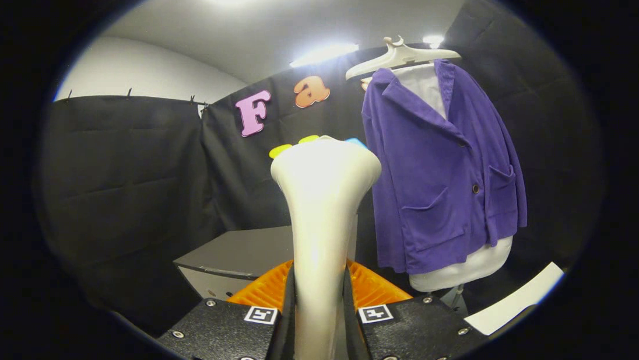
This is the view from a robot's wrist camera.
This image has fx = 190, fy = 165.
How far back from the lens is the white mannequin torso at pixel [463, 266]? 33.0 cm
Of the spot at [216, 72] and the spot at [298, 89], is the latter farther from the camera? (yes/no) No
How far away does the spot at [233, 73] sit from the point where this was shot? 218.6 cm
How far off is the spot at [304, 276] from whoever took this picture? 10.5 cm
need distance the spot at [193, 116] to the white mannequin torso at pixel [463, 266] 167.6 cm
distance the spot at [297, 226] and the spot at [304, 276] 3.9 cm
